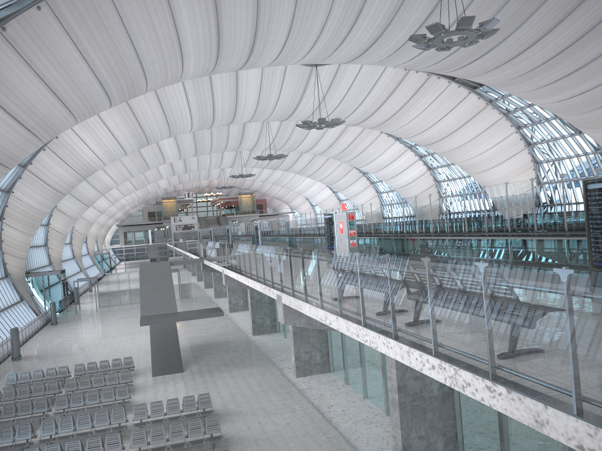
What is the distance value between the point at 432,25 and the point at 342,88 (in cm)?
2403

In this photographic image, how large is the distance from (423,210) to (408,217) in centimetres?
112

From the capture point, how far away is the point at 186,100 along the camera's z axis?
4183 centimetres

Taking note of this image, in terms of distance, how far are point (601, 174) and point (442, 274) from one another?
7.46m

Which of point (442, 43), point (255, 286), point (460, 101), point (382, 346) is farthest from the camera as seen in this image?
point (460, 101)

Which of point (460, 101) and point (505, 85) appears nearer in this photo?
point (505, 85)

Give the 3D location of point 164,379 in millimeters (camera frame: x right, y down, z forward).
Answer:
(-6154, 6978, 23574)

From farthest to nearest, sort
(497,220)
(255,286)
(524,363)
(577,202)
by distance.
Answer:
(255,286) > (497,220) > (577,202) > (524,363)

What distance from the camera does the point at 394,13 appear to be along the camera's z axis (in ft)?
92.9

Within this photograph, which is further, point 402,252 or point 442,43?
point 442,43

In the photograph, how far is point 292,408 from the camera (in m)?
18.6

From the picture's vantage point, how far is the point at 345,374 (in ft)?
69.0

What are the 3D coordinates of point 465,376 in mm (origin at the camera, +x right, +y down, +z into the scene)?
(1594, 1458, 5041)

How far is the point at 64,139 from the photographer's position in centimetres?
3903

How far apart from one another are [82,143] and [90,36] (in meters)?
19.3

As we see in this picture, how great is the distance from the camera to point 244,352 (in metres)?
27.6

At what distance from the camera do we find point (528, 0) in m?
28.5

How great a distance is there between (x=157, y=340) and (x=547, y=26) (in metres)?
28.2

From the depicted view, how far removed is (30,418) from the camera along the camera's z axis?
18.8 meters

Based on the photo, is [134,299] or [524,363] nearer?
[524,363]

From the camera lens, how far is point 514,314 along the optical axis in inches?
168

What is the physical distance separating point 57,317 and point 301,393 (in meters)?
33.9

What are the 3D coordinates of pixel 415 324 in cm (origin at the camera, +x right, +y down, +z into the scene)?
(130, 112, 590)
